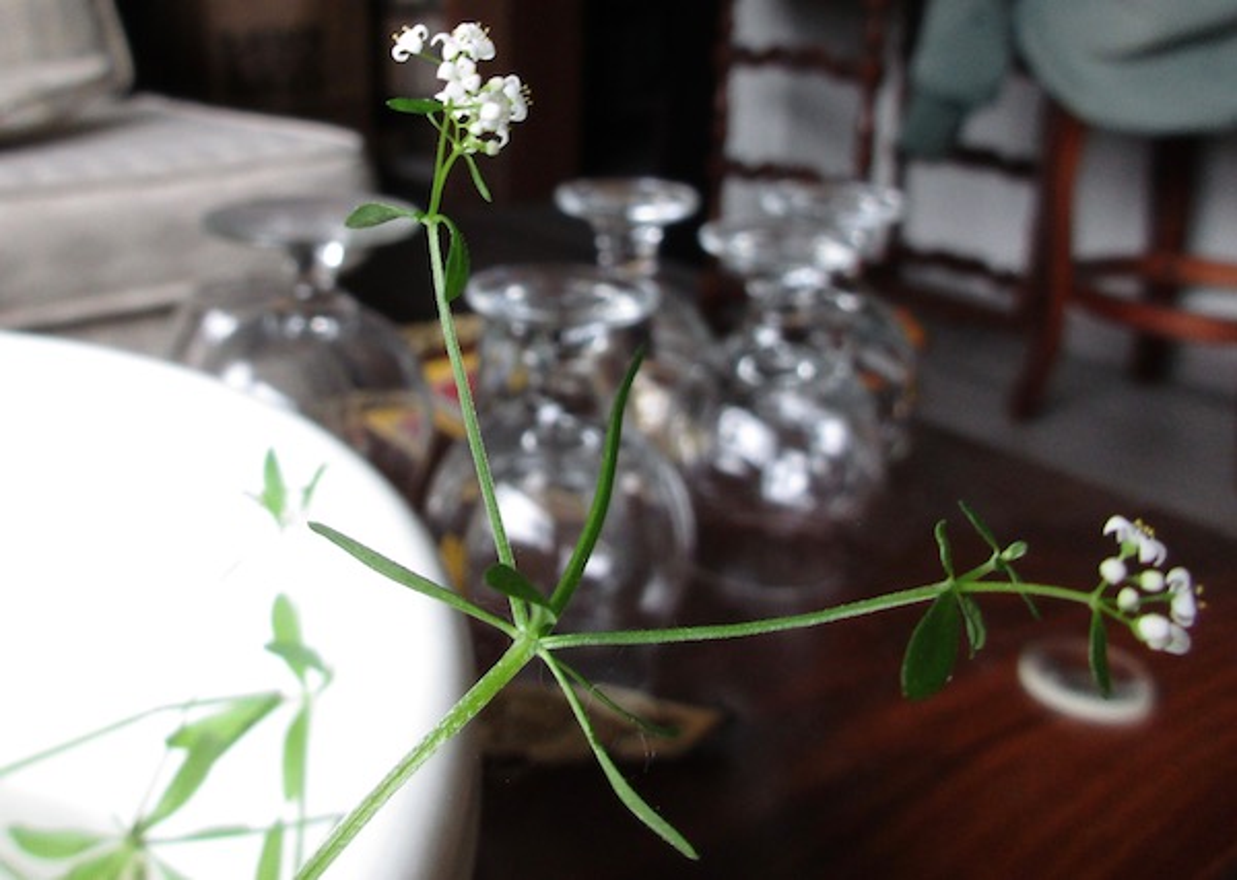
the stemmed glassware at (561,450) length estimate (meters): 0.120
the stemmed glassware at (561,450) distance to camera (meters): 0.580
